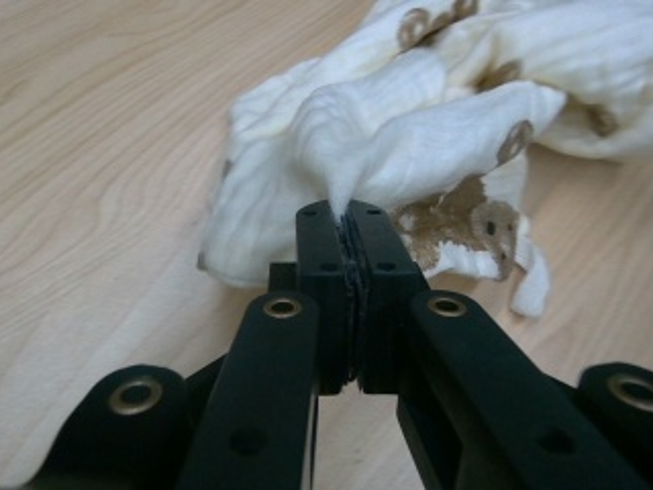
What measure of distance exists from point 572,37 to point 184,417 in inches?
6.85

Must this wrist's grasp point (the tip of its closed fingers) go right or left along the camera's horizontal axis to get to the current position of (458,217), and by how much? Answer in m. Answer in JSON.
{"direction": "right", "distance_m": 0.039}

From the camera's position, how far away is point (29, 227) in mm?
157

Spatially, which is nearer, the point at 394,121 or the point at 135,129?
the point at 394,121

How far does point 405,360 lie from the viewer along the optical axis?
3.09 inches

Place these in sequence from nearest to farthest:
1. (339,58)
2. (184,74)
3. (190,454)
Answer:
(190,454)
(339,58)
(184,74)

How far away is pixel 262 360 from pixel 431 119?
108 mm

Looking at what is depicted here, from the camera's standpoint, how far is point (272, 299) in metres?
0.078

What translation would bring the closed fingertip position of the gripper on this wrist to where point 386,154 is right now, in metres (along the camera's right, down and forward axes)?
(0.013, -0.029, 0.023)

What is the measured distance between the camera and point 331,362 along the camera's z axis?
0.081 metres

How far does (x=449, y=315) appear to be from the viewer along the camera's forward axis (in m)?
0.073

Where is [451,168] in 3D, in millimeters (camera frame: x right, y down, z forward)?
(39, -24, 140)

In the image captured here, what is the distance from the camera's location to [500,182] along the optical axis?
0.542ft

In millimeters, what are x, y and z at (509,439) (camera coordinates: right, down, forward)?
(20, 22, 50)

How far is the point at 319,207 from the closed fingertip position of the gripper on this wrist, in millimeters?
13

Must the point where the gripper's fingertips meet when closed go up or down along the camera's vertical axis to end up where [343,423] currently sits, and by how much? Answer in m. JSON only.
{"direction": "down", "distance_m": 0.056}

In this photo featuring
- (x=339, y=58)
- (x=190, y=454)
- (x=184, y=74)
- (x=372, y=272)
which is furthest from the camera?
(x=184, y=74)

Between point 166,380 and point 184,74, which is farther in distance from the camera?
point 184,74

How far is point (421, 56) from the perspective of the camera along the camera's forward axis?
167 millimetres

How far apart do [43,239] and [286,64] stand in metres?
0.131

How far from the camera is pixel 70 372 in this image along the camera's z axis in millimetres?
138

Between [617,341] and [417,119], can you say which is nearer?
[417,119]

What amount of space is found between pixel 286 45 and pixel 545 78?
0.118 m

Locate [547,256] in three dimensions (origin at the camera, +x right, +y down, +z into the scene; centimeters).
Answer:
(8.9, 0.5, 18.3)

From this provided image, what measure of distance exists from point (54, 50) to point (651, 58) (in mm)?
242

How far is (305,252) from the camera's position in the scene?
0.291 feet

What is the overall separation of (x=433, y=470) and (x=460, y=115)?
115 millimetres
